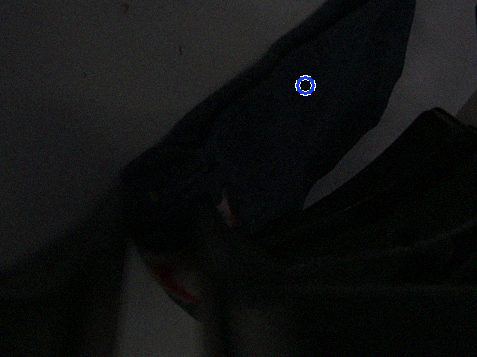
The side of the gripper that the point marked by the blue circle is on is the right.
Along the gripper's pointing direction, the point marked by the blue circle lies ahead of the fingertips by 5.5 centimetres.
